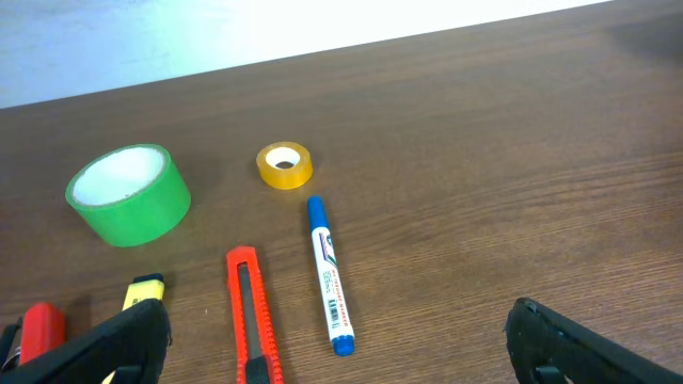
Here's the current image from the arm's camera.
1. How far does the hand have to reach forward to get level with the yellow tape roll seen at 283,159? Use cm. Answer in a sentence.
Only counting the approach direction, the yellow tape roll seen at 283,159 is forward of the fingertip plane by 27.2 cm.
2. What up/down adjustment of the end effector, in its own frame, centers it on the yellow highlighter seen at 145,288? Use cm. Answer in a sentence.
The up/down offset of the yellow highlighter seen at 145,288 from the tool axis, in the gripper's own frame, is 10.6 cm down.
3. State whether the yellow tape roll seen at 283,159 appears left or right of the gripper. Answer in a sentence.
To reach the yellow tape roll seen at 283,159, the hand has to go left.
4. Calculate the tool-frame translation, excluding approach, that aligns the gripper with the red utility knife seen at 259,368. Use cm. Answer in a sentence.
Aligning the claw with the red utility knife seen at 259,368 in the end effector's frame takes 4.9 cm to the left and 11.5 cm down.
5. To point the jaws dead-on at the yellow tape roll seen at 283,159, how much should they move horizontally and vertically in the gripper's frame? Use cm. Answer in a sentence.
To center the yellow tape roll seen at 283,159 on the tool axis, the gripper moves 6.2 cm to the left and 5.6 cm down.
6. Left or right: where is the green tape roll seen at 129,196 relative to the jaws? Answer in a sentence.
To line up with the green tape roll seen at 129,196, the gripper must shift left.
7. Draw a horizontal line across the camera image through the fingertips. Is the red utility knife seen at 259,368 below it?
Yes.
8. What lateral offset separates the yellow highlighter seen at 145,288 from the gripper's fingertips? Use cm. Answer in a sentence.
The side offset from the fingertips to the yellow highlighter seen at 145,288 works out to 14.7 cm to the left.
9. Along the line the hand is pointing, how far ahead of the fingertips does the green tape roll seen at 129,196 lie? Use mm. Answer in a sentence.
The approach-axis offset between the TCP and the green tape roll seen at 129,196 is 178 mm.
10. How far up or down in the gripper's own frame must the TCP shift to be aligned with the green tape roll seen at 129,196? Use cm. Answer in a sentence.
The up/down offset of the green tape roll seen at 129,196 from the tool axis, in the gripper frame, is 5.3 cm down.
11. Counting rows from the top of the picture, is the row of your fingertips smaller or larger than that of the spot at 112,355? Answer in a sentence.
The row number is smaller for the fingertips.
